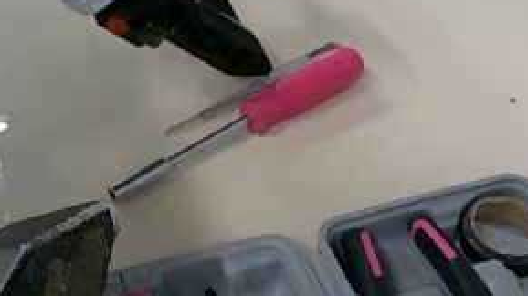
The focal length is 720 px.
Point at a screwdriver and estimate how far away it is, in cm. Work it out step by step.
Location: (333, 72)
Opposite edges: (110, 190), (361, 59)
Size in the image = √((361 - 110)² + (190 - 59)²) = 283 px
Actual size ≈ 15.9 cm
Depth = focal length × actual size / size in the image = 720 × 15.9 / 283 = 40.5 cm
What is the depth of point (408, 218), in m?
0.327
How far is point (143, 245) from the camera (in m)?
0.330
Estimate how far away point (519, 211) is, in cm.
33.3
